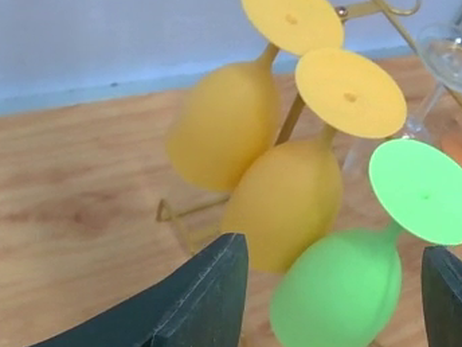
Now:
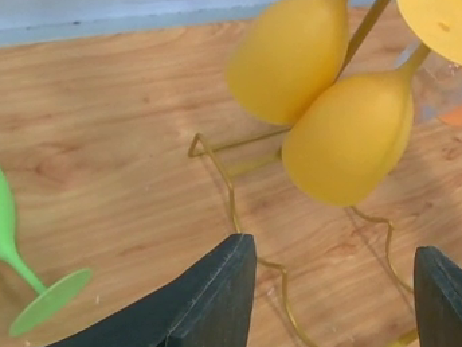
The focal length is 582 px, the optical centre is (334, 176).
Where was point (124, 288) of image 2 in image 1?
hidden
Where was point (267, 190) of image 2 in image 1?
hidden
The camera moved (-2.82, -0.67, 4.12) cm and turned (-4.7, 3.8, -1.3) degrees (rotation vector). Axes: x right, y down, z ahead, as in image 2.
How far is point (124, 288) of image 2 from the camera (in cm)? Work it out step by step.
Match in image 1: hidden, so can't triangulate
Estimated depth ≈ 52.6 cm
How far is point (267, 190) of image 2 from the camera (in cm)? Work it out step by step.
Match in image 1: hidden, so can't triangulate
Estimated depth ≈ 65.2 cm
